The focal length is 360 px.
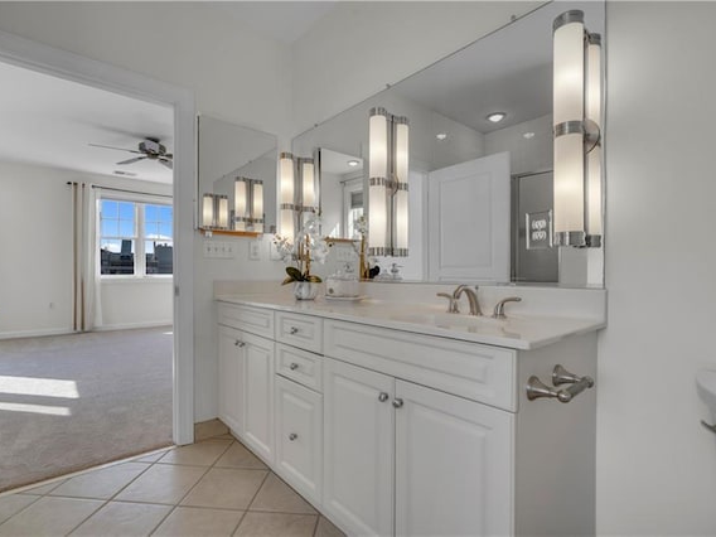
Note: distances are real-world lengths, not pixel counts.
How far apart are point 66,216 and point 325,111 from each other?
5.58 metres

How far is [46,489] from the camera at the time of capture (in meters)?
1.69

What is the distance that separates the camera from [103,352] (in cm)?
446

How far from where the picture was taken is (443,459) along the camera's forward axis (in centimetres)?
105

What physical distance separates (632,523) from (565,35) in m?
1.62

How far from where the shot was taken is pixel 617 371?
1203mm

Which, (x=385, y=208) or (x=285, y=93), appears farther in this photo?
(x=285, y=93)

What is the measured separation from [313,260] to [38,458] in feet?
6.01

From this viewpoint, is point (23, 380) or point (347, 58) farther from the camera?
point (23, 380)

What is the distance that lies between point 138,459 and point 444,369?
6.19 ft

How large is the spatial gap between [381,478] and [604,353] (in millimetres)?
858

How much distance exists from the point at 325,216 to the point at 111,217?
18.2 ft

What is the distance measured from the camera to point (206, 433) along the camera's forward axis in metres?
2.23

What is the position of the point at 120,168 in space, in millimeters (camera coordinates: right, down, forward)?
(-3709, -1562, 5648)

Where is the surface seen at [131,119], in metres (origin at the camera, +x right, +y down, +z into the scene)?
(-2.45, -1.61, 3.91)

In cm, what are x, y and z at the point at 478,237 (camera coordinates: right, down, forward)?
(53, -14, 161)

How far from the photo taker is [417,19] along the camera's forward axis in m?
1.82

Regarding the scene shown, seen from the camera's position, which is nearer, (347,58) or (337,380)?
(337,380)

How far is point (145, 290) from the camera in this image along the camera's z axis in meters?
6.49

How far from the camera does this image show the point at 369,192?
2.08 metres

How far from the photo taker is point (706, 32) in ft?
3.44

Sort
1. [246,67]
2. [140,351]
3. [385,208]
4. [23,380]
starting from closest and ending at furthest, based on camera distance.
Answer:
[385,208] → [246,67] → [23,380] → [140,351]

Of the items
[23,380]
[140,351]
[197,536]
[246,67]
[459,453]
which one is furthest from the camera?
[140,351]
